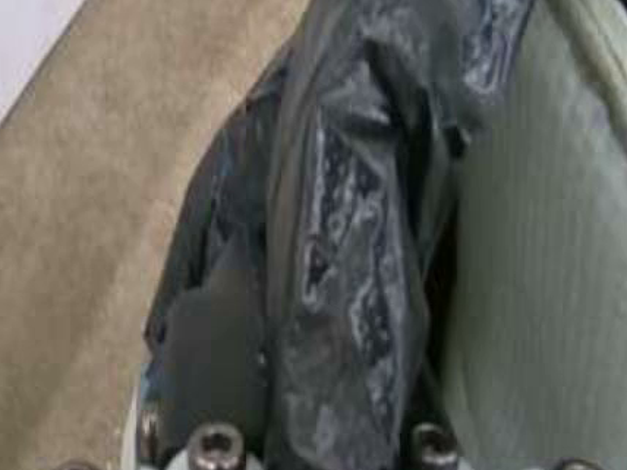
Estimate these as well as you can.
Measured from the camera, point column 221, row 65 is 72.1cm away.
The distance from point column 221, row 65 to point column 40, row 432 is 33.7cm.
Of the pair point column 366, row 75 and point column 9, row 217, the one farther out is point column 9, row 217.
As the crow flies, point column 317, row 164 to point column 9, row 217 is 53.6cm.
